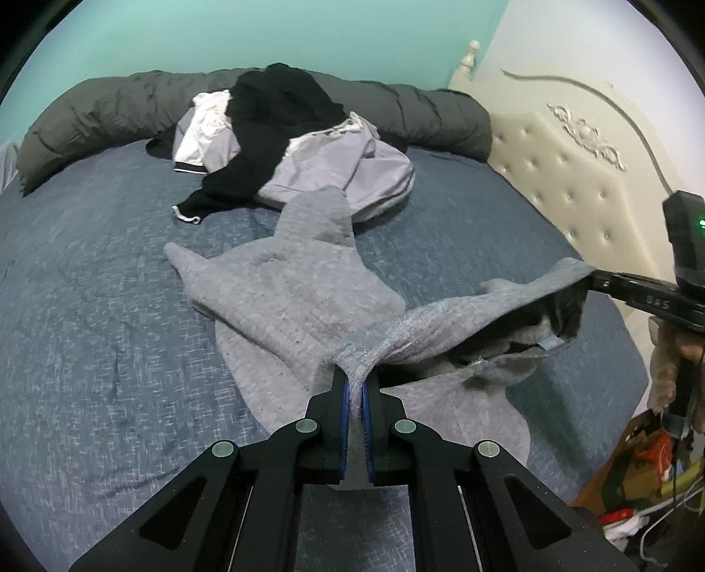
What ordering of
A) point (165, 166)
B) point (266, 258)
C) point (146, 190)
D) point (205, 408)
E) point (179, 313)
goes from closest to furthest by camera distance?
point (205, 408), point (179, 313), point (266, 258), point (146, 190), point (165, 166)

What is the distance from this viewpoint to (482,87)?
835 millimetres

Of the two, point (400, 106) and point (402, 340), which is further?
point (400, 106)

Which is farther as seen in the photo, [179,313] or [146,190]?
[146,190]

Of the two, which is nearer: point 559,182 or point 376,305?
point 376,305

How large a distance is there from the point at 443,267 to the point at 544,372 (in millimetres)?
271

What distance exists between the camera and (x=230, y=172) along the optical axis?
40.2cm

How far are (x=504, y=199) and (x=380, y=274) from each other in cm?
67.0

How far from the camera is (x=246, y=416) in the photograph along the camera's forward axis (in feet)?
0.821

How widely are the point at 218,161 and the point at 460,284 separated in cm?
51.6

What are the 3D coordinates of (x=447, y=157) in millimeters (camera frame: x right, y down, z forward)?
(355, -538, 877)

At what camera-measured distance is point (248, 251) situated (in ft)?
1.092

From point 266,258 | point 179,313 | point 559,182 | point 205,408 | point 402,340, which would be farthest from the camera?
point 559,182

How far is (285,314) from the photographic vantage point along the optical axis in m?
0.272

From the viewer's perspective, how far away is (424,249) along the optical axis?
0.498 meters

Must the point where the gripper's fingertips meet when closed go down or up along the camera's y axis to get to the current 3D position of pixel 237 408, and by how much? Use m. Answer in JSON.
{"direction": "down", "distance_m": 0.079}

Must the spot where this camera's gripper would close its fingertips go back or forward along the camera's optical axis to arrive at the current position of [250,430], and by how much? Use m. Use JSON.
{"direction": "forward", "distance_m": 0.112}

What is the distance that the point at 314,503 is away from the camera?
0.691ft

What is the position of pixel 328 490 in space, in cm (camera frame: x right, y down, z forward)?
(-2.4, 18.9, 22.3)

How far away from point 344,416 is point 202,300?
0.789 ft

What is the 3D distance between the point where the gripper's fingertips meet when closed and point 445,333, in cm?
5.8

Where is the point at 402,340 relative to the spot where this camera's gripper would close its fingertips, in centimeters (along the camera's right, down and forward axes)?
(2.6, -1.4, 1.0)

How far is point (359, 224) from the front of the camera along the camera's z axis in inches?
19.21

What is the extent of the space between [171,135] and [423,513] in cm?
78.3

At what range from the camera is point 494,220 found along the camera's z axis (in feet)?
2.186

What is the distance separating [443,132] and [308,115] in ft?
1.797

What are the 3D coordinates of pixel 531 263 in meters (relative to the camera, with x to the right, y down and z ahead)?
(0.458, -0.096, 0.587)
